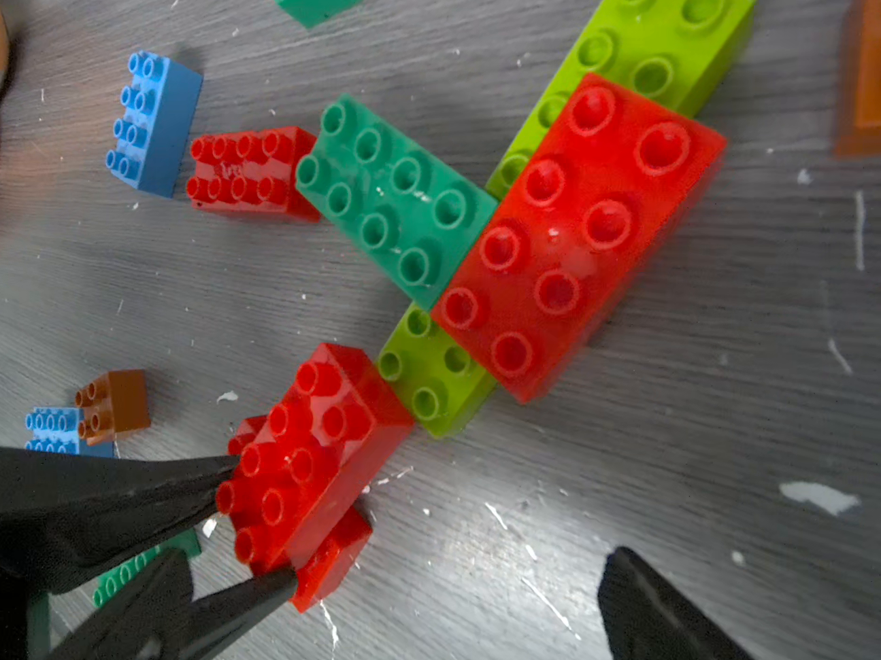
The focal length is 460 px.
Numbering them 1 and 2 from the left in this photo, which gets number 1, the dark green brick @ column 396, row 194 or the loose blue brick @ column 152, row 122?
the loose blue brick
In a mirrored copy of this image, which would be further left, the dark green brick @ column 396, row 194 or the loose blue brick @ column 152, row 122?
the dark green brick
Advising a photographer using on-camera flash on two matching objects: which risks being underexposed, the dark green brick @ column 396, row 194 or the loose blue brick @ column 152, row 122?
the loose blue brick
